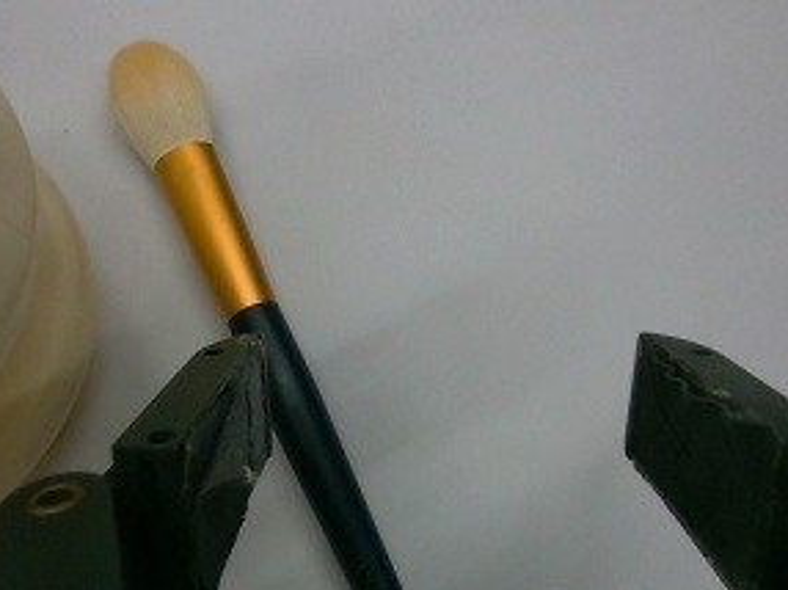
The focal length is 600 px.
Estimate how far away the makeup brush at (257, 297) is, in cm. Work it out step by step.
True span ≈ 14.5 cm
Edges: (131, 44), (399, 580)
Span in the image = √((399 − 131)² + (580 − 44)²) = 599 px
Depth = focal length × true span / span in the image = 600 × 14.5 / 599 = 14.5 cm
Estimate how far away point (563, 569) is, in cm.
13.9
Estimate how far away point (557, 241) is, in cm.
17.2
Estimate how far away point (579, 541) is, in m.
0.142
